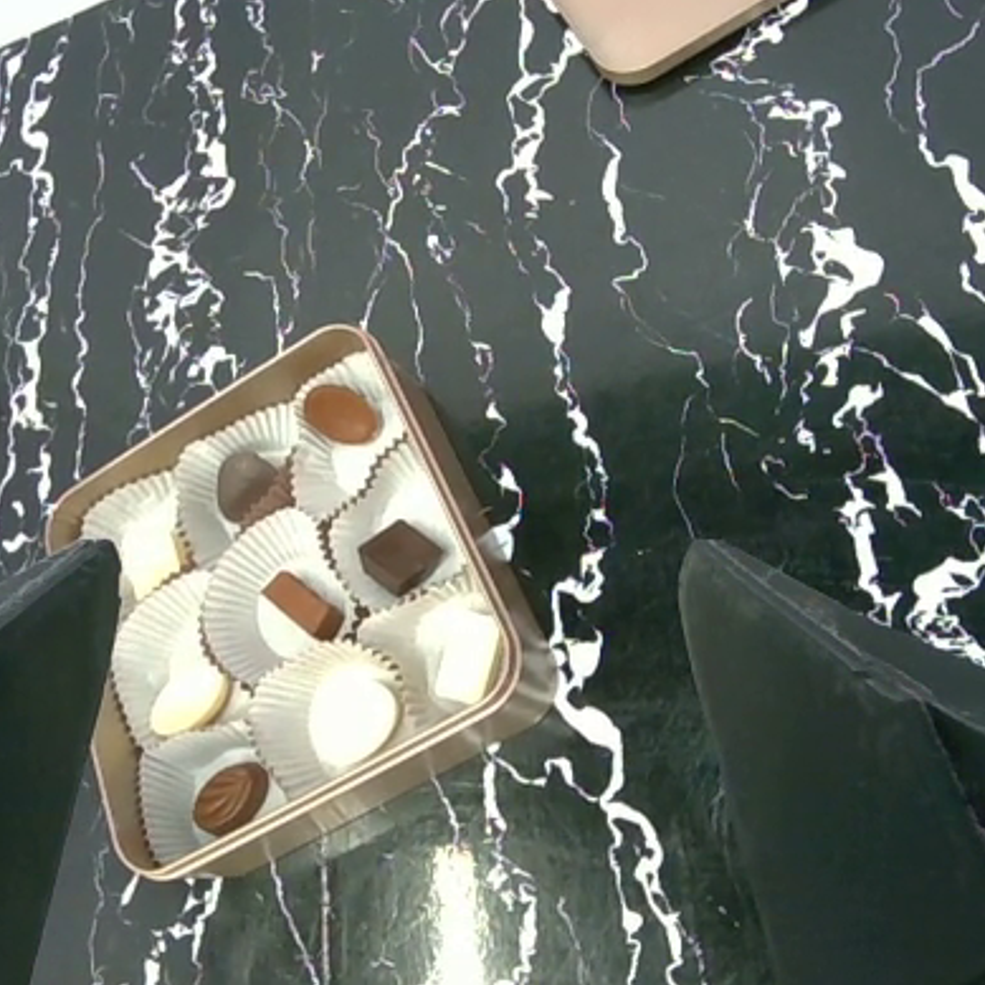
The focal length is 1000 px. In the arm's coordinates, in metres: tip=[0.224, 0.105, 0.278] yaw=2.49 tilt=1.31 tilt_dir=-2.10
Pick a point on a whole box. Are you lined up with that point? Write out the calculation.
Whole box: pixel (373, 796)
Where the gripper would land if lowered vertically: (705, 747)
Gap right in the picture ≈ -0.127 m
Gap up in the picture ≈ -0.015 m
Picture right, in the arm's axes = (cos(yaw), sin(yaw)) = (cos(2.49), sin(2.49)) = (-0.795, 0.606)
Picture up, in the arm's axes = (-sin(yaw), cos(yaw)) = (-0.606, -0.795)
Move = gap right · picture right + gap up · picture up = -0.127 · (-0.795, 0.606) + (-0.015) · (-0.606, -0.795) = (0.110, -0.065) m
Goal = tip + move = (0.224, 0.105) + (0.110, -0.065) = (0.334, 0.040) m
Distance to move = √(0.110² + (-0.065)²) = 0.128 m
Lined up (within 0.02 m)? 0.128 ≥ 0.02, so no
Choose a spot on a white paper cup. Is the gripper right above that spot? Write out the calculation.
White paper cup: pixel (234, 581)
Where the gripper would land if lowered vertically: (705, 747)
Gap right in the picture ≈ -0.196 m
Gap up in the picture ≈ 0.081 m
Picture right, in the arm's axes = (cos(yaw), sin(yaw)) = (cos(2.49), sin(2.49)) = (-0.795, 0.606)
Picture up, in the arm's axes = (-sin(yaw), cos(yaw)) = (-0.606, -0.795)
Move = gap right · picture right + gap up · picture up = -0.196 · (-0.795, 0.606) + 0.081 · (-0.606, -0.795) = (0.107, -0.183) m
Goal = tip + move = (0.224, 0.105) + (0.107, -0.183) = (0.331, -0.078) m
Distance to move = √(0.107² + (-0.183)²) = 0.212 m
Lined up (within 0.02 m)? 0.212 ≥ 0.02, so no
